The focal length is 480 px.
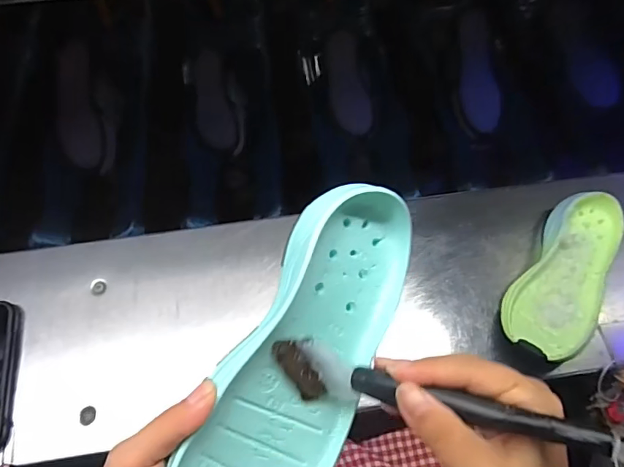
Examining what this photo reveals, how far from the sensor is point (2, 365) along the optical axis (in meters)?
0.497

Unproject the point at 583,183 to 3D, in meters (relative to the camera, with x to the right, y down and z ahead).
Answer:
(0.355, -0.065, 0.617)

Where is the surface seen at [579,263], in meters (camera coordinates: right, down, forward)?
(0.304, 0.034, 0.537)

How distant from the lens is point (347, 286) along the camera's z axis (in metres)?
0.306

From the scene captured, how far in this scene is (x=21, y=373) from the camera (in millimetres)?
506

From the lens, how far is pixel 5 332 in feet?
1.658

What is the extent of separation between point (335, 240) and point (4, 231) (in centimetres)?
52.1

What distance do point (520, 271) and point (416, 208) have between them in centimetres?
14.7

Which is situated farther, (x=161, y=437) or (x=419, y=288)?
(x=419, y=288)

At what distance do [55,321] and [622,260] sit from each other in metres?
0.658

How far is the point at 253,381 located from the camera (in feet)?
0.891

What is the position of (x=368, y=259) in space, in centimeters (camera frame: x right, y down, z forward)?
(3.8, 1.7, 31.5)

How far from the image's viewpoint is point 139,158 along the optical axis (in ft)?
2.180

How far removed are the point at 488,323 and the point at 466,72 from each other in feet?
1.281

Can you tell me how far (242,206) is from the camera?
2.454 ft

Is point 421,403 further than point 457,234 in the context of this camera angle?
No

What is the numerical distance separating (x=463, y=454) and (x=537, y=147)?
63.8cm

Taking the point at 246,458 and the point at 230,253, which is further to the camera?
the point at 230,253

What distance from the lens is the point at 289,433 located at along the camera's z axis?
0.278m

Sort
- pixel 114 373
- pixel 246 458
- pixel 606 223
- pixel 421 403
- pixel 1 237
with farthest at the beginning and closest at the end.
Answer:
1. pixel 1 237
2. pixel 606 223
3. pixel 114 373
4. pixel 246 458
5. pixel 421 403

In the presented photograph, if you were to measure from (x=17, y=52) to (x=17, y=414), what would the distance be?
0.604 metres

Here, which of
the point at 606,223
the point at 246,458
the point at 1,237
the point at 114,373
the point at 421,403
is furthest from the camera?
the point at 1,237

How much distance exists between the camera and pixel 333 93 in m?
0.715
